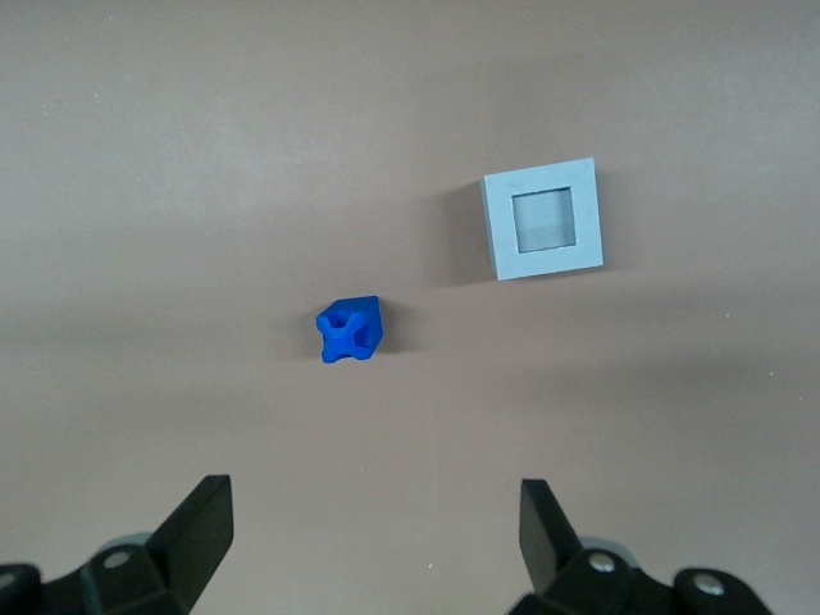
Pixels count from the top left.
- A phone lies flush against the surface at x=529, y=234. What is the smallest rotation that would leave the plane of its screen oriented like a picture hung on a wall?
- 86 degrees
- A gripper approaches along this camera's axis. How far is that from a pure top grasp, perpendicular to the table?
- 12 degrees
